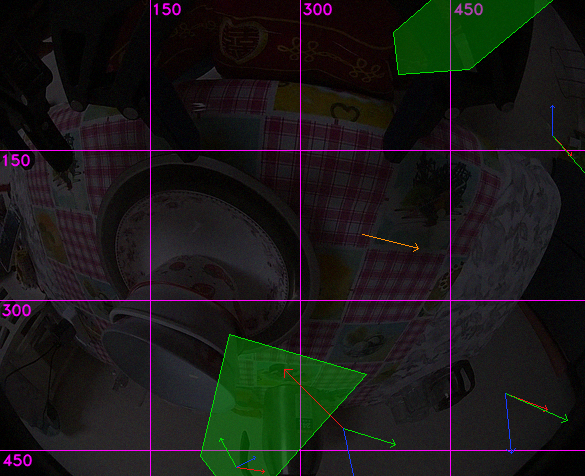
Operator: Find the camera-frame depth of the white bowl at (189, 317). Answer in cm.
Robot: ~12.4 cm.
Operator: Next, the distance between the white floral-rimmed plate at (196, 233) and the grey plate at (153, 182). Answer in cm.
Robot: ~6.5 cm.
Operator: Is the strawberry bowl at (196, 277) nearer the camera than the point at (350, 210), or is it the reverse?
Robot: The strawberry bowl at (196, 277).
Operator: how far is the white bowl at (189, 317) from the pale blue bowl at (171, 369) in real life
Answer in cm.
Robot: ~8.9 cm.
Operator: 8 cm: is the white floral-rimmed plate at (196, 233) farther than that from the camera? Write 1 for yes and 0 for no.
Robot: 1
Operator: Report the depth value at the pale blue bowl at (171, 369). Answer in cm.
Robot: ~15.0 cm.
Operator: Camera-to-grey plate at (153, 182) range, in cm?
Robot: ~14.7 cm.
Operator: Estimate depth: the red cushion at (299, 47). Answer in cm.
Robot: ~16.1 cm.
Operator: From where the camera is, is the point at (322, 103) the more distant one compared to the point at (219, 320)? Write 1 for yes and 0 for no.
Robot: 1
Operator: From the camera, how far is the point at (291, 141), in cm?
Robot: ~18.5 cm.
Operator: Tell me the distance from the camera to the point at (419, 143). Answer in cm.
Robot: ~18.3 cm.
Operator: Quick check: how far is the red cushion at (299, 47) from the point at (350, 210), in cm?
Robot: ~17.0 cm.
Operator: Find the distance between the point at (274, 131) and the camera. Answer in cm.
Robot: ~18.2 cm.
